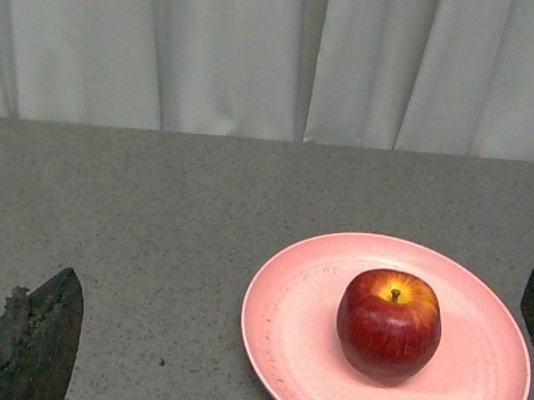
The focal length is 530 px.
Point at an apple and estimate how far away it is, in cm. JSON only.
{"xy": [390, 322], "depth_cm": 37.2}
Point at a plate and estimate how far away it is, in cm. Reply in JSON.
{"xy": [289, 341], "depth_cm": 43.5}
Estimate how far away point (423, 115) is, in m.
0.695
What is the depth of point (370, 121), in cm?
72.1
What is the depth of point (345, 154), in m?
0.724
